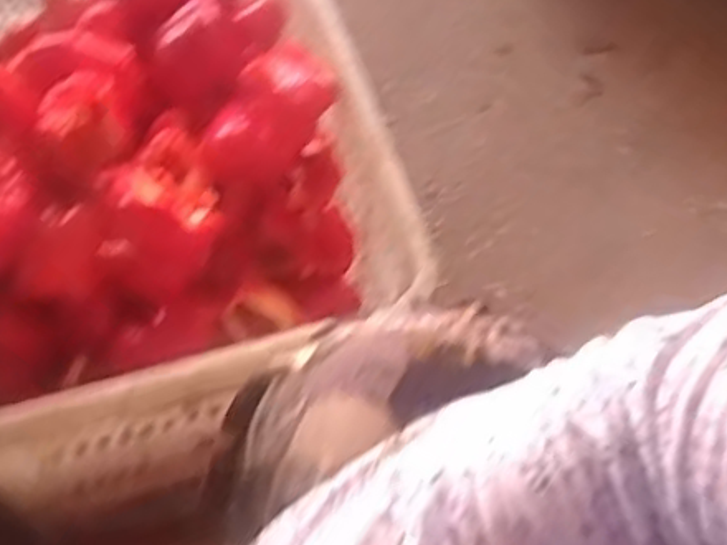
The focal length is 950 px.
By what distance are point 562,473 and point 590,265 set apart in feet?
2.389

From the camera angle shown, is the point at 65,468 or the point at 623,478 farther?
the point at 65,468

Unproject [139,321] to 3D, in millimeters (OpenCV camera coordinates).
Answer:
(-189, 41, 802)

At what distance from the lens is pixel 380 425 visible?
14.62 inches

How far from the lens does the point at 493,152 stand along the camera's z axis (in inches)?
41.87

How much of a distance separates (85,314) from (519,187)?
1.628 feet

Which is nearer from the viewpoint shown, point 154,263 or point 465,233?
point 154,263

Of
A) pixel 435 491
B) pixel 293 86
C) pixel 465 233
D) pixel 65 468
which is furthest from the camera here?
pixel 465 233

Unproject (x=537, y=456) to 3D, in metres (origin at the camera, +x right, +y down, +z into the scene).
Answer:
(0.057, 0.060, 0.321)

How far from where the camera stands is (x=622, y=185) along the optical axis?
1.061 metres

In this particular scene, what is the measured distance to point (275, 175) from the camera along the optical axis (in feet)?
2.593

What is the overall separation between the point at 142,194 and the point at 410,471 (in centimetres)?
43.9

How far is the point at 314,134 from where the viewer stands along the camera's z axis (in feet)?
2.557

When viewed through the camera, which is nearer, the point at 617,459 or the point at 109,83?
the point at 617,459

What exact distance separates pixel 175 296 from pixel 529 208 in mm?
423

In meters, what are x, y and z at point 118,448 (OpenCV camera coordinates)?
(-0.178, 0.127, 0.695)

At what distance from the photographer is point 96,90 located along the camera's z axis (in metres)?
0.745

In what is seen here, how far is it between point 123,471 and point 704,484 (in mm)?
518

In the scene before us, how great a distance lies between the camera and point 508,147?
1.067 m

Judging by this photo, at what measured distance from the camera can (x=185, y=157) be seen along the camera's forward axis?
0.776 m

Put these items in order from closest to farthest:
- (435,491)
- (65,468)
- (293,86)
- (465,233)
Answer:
(435,491) < (65,468) < (293,86) < (465,233)

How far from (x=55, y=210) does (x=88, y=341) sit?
0.116m

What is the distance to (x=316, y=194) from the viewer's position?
2.672 ft
